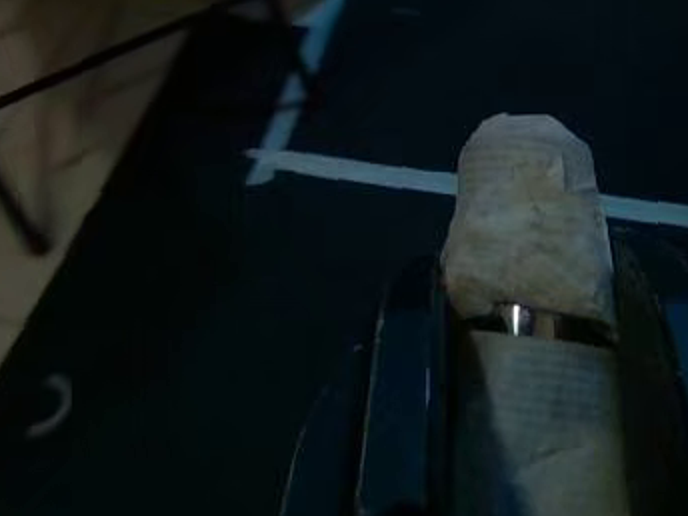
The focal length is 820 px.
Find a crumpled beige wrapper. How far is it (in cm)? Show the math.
Location: (525, 223)
Endpoints: (453, 218), (605, 218)
Apparent size = 605 − 453 = 152 px
Real size ≈ 2.0 cm
Distance = focal length × real size ÷ apparent size = 820 × 2.0 ÷ 152 = 10.8 cm
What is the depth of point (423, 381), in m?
0.079
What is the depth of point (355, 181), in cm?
106.3
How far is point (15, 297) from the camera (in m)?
0.952
